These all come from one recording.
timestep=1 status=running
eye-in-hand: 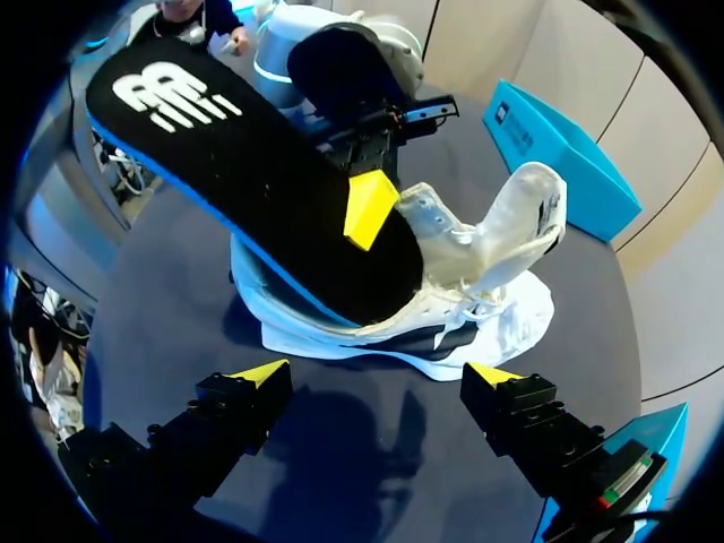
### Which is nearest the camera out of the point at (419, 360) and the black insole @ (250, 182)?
The black insole @ (250, 182)

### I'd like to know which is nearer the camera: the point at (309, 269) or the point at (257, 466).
The point at (309, 269)

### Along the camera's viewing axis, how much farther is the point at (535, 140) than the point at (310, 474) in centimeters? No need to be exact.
15cm

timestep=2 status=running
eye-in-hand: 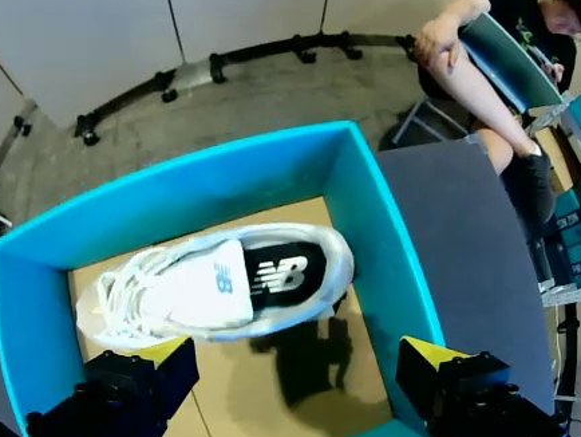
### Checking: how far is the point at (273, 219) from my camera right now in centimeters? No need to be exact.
33cm

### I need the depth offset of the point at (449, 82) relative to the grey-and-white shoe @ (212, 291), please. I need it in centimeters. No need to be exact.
42cm

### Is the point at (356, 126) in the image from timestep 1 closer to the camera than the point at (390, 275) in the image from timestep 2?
Yes

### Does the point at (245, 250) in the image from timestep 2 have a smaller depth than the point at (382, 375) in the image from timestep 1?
No

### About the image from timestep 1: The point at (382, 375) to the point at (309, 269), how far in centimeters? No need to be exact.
14cm

